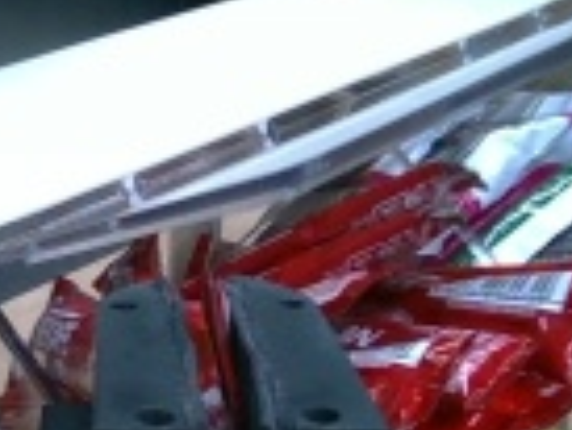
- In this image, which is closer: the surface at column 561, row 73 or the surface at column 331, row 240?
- I'd say the surface at column 331, row 240.
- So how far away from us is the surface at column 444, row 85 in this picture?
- Approximately 280 mm.
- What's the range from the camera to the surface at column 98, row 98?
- About 224 mm from the camera.
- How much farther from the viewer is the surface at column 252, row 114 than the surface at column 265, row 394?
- Just about 141 mm.
